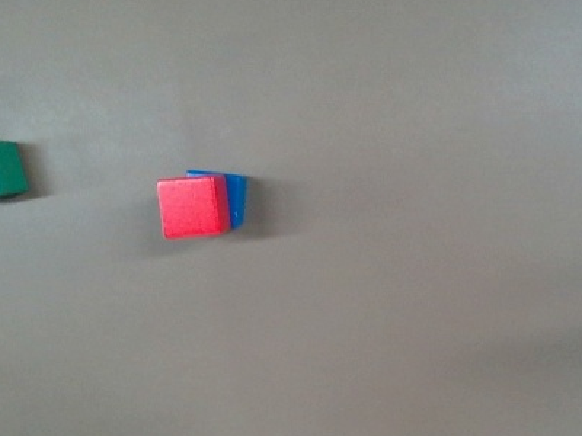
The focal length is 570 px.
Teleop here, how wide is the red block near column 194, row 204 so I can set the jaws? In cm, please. approx. 5.6 cm
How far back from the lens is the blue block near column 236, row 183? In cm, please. approx. 52.4 cm
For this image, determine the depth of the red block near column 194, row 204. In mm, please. approx. 474 mm
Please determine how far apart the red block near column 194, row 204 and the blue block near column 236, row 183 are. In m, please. approx. 0.062 m
